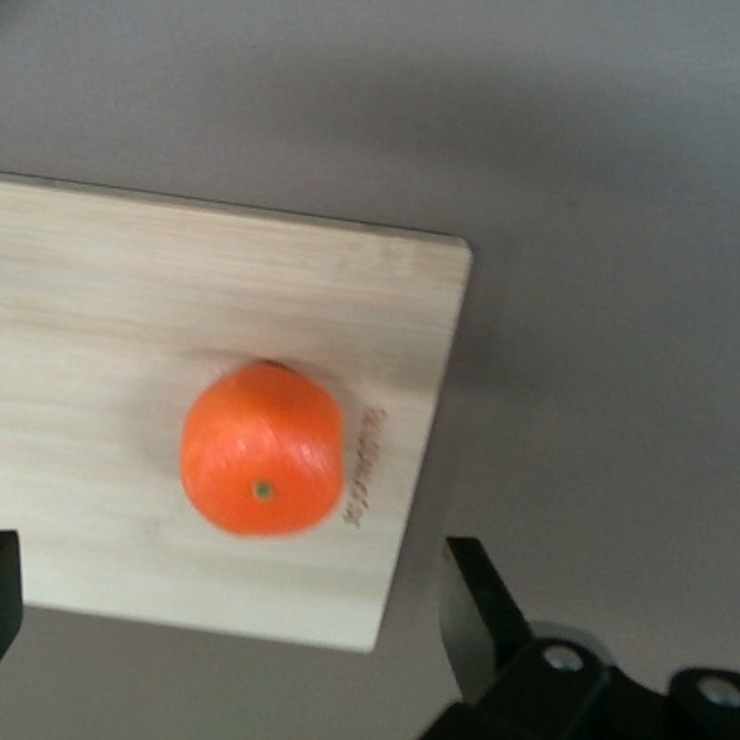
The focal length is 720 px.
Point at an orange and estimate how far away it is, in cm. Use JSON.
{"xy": [261, 436], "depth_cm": 28.4}
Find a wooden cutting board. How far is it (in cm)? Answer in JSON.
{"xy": [69, 314], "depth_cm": 32.6}
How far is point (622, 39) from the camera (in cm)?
28.4
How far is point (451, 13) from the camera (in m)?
0.283
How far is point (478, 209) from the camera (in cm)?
31.3
